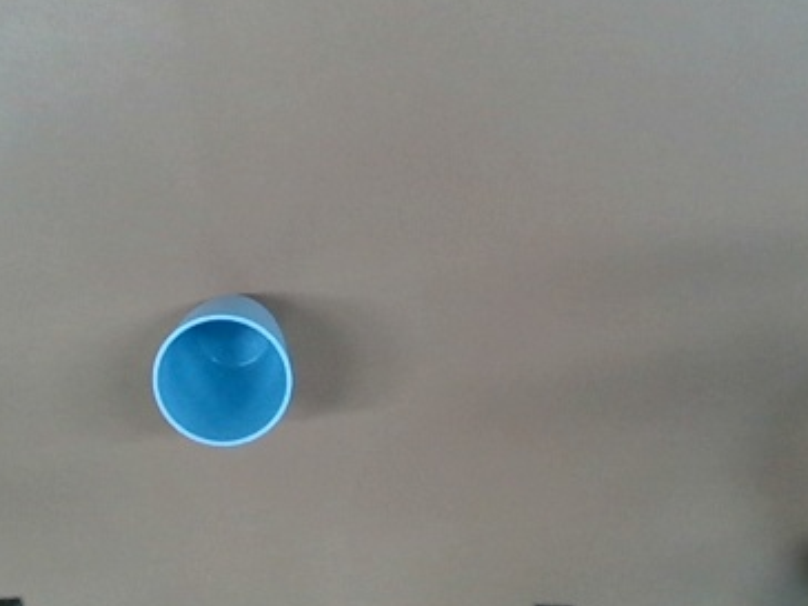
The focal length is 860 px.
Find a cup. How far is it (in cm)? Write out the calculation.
Pixel: (220, 380)
Opposite edges: (154, 370), (291, 370)
Size in pixels = 291 - 154 = 137 px
Real size ≈ 8.8 cm
Distance from the camera = focal length × real size / size in pixels = 860 × 8.8 / 137 = 55.2 cm
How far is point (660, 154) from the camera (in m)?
0.561
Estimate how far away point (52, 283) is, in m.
0.585
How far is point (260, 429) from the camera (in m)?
0.496
